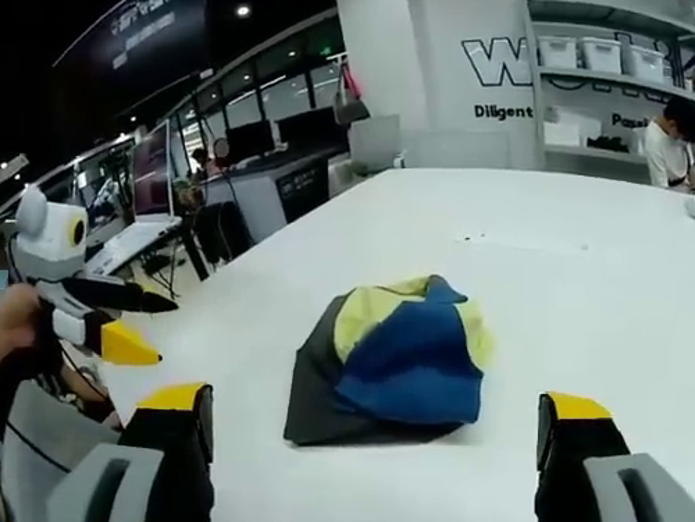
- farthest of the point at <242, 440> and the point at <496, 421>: point at <242, 440>
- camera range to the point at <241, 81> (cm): 376
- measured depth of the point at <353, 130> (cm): 232
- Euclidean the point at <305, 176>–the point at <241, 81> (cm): 290
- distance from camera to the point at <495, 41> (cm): 173
